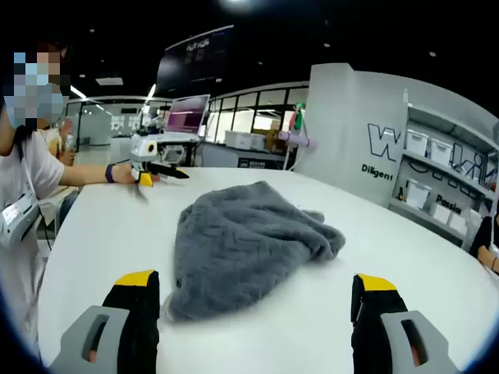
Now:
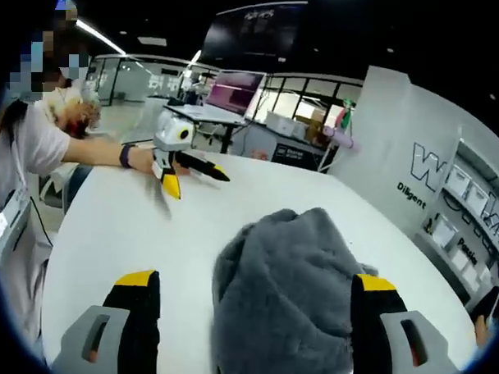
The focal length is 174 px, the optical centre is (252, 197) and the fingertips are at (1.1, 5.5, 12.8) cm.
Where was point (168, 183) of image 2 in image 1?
[144, 179]
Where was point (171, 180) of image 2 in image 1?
[146, 176]
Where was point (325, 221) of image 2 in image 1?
[265, 187]
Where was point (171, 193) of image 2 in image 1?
[146, 184]
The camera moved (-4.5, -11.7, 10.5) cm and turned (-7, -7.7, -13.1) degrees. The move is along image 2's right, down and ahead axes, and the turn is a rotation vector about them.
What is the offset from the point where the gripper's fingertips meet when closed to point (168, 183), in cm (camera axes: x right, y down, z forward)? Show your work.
Match in image 1: (144, 179)
Lens distortion: too large to triangulate
Depth by eye ≈ 26.5 cm
Right of the camera ≈ -14.1 cm
Down from the camera ≈ -2.4 cm
Offset = (right, down, depth) − fingertips = (-14.1, -2.4, 26.5) − (1.1, 5.5, 12.8) = (-15.2, -7.9, 13.7) cm
If I closed now, would that point be between the fingertips? no
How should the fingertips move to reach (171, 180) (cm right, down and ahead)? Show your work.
Match in image 1: (146, 176)
Lens distortion: too large to triangulate
Depth by eye ≈ 26.8 cm
Right of the camera ≈ -13.6 cm
Down from the camera ≈ -3.0 cm
Offset = (right, down, depth) − fingertips = (-13.6, -3.0, 26.8) − (1.1, 5.5, 12.8) = (-14.7, -8.5, 14.0) cm
If I closed now, would that point be between the fingertips? no
